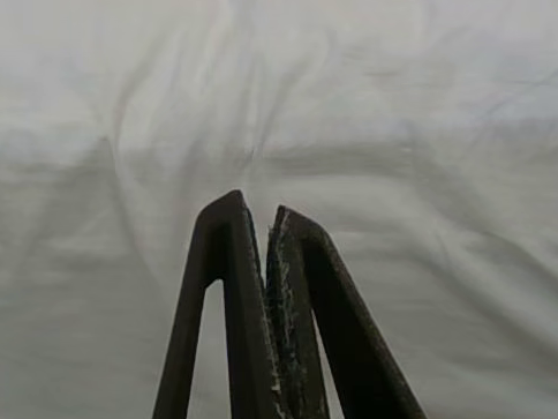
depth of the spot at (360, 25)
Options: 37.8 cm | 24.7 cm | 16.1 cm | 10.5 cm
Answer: 37.8 cm
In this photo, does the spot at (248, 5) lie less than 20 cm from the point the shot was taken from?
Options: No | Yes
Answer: No
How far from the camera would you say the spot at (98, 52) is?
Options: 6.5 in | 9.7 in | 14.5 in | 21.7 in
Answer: 14.5 in
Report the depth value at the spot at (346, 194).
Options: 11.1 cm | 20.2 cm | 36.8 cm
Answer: 36.8 cm
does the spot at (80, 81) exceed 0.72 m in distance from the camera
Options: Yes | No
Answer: No
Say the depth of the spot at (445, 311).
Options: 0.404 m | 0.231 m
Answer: 0.404 m
